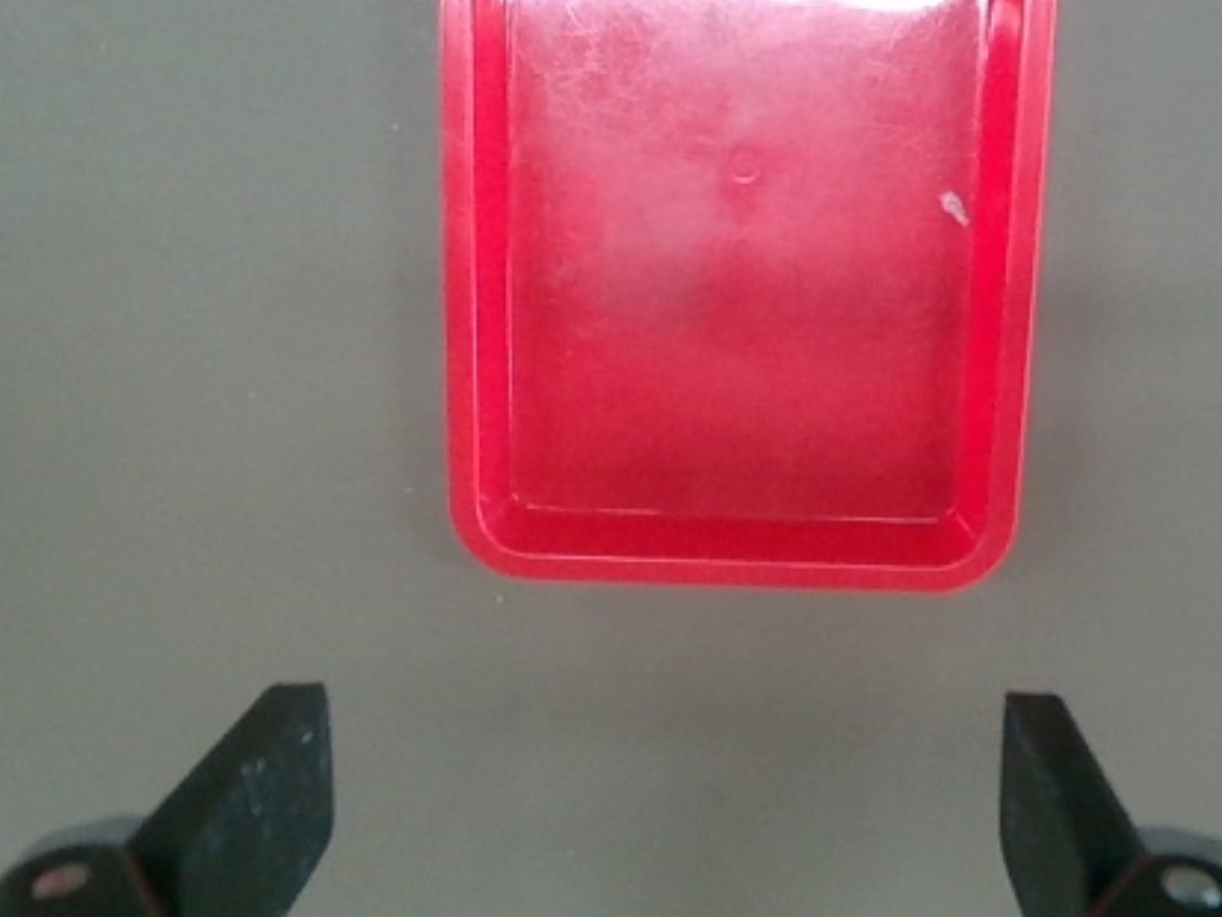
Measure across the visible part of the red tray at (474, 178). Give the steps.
Actual span ≈ 26.3 cm
Opposite edges: (446, 206), (1040, 221)
Span in the image = √((1040 - 446)² + (221 - 206)²) = 594 px
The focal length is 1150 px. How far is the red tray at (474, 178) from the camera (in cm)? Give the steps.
Depth = focal length · actual span / span in the image = 1150 · 26.3 / 594 = 50.9 cm
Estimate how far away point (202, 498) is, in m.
0.565
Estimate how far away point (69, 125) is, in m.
0.532
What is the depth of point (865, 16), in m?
0.517
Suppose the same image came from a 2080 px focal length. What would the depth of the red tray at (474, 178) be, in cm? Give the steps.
Depth = focal length · actual span / span in the image = 2080 · 26.3 / 594 = 92.1 cm
